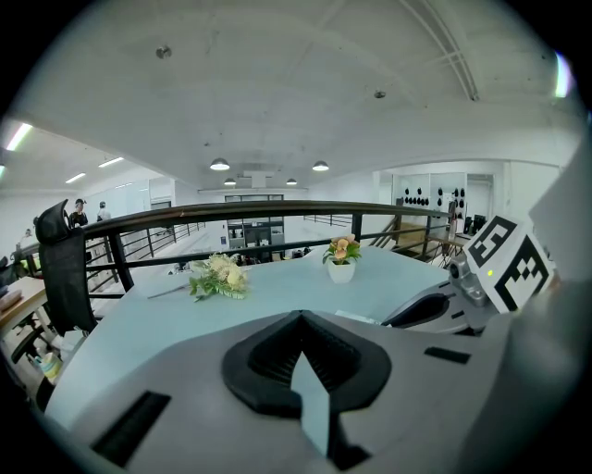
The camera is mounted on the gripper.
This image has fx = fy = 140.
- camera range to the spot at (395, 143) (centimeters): 259
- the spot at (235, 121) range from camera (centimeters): 277
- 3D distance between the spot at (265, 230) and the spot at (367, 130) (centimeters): 614
